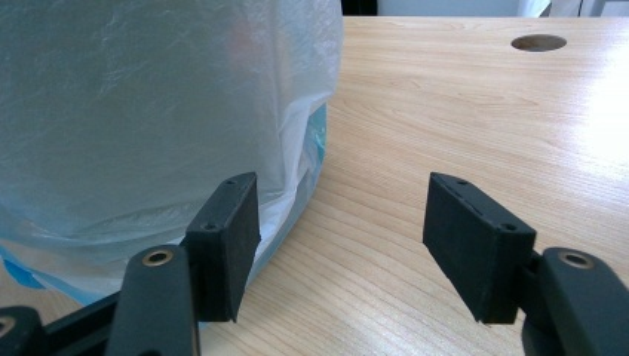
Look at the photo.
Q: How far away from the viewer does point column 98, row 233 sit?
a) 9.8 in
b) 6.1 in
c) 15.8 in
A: b
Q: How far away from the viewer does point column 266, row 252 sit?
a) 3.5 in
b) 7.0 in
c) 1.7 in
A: b
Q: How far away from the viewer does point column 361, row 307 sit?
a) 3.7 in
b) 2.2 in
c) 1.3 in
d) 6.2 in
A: d
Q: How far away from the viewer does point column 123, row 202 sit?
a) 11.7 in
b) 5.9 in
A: b
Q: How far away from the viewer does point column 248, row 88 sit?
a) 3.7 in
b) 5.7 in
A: b
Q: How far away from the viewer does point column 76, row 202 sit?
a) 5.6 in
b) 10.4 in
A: a
